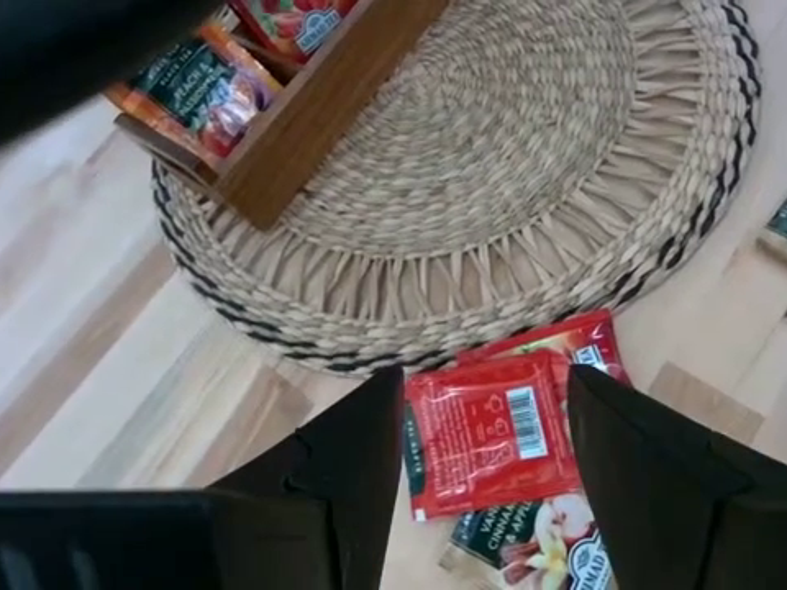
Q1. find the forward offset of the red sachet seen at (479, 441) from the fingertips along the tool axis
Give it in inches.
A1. ~4.2 inches

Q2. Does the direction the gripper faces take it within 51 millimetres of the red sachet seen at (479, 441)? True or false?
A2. false

